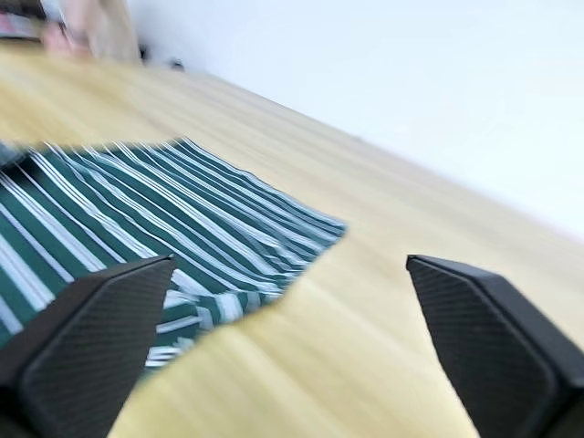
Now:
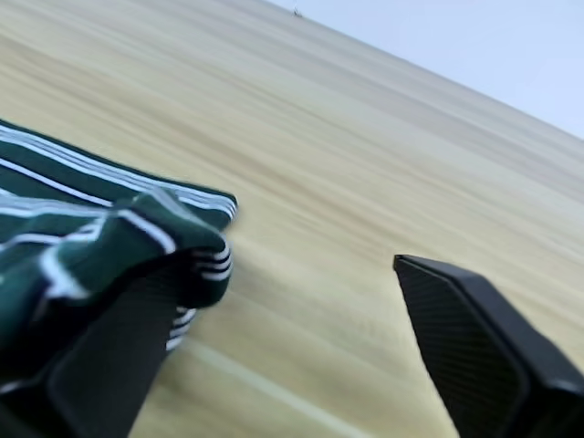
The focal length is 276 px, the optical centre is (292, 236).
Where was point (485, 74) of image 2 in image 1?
[505, 178]
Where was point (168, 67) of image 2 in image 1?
[285, 163]
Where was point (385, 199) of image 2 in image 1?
[400, 239]
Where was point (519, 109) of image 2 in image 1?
[537, 205]
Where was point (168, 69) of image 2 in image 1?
[285, 164]
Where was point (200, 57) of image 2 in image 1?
[301, 158]
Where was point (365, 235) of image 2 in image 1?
[383, 251]
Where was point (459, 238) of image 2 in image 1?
hidden
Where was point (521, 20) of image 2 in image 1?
[529, 142]
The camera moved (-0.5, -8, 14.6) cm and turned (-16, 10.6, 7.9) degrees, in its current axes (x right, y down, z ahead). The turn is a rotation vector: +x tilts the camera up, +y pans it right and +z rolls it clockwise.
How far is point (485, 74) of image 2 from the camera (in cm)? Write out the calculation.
Match in image 1: (505, 178)
Lens distortion: small
Corrected for the turn = (505, 178) rotated by (16, -10.6, -7.9) degrees = (436, 76)
Shift in x = 436 - 485 = -49 px
Pixels from centre = 436 - 292 = 144 px
Depth = (focal length · move right - pixels from centre · move ahead) / shift = (276 · (-0.5) - 144 · 14.6) / (-49) = (-138 - 2102.4) / (-49) = -2240.4 / (-49) = 45.7 cm
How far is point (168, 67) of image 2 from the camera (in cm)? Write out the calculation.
Match in image 1: (285, 163)
Lens distortion: small
Corrected for the turn = (285, 163) rotated by (16, -10.6, -7.9) degrees = (211, 74)
Shift in x = 211 - 168 = 43 px
Pixels from centre = 211 - 292 = -81 px
Depth = (focal length · move right - pixels from centre · move ahead) / shift = (276 · (-0.5) - (-81) · 14.6) / 43 = (-138 - (-1182.6)) / 43 = 1044.6 / 43 = 24.3 cm
